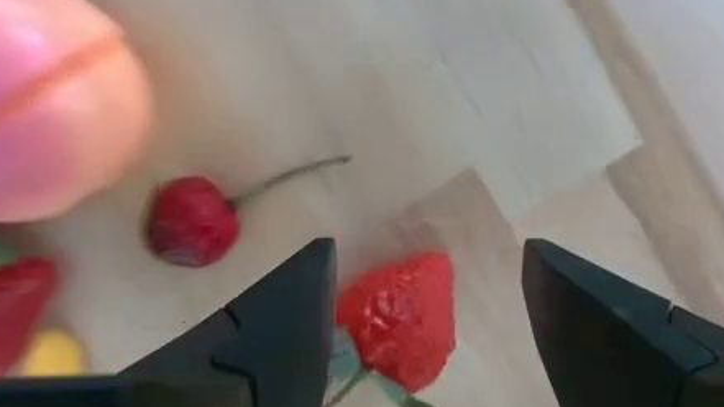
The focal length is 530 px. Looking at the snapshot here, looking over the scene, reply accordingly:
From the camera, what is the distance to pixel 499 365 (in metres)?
0.157

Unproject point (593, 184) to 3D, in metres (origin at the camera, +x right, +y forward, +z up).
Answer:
(0.064, 0.145, 0.005)

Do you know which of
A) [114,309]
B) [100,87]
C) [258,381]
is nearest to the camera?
[258,381]

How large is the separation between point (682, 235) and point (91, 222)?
0.165 meters

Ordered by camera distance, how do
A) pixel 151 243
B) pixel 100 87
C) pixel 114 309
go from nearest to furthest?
pixel 100 87 < pixel 151 243 < pixel 114 309

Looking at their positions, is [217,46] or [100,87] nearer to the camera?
[100,87]

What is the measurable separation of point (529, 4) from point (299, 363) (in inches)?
4.30

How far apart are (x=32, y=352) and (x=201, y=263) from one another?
51mm

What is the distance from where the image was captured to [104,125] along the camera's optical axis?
0.376ft

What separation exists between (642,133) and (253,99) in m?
0.106

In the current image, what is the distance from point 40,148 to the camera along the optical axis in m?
0.108

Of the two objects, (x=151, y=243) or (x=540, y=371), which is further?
(x=540, y=371)

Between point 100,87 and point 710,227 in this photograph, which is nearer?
point 100,87

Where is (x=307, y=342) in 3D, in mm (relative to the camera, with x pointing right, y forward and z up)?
(-8, 81, -20)

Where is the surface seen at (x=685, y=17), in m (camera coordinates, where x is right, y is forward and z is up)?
(0.087, 0.135, 0.050)

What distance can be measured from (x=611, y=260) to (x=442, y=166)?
2.19 inches

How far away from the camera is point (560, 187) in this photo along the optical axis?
0.478 ft

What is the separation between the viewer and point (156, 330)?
157 mm

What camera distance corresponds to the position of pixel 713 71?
138 mm

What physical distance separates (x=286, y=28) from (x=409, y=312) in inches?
3.09

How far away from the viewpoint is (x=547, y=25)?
13.7cm

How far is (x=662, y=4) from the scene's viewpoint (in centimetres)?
13.5

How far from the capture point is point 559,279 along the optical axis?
89 mm
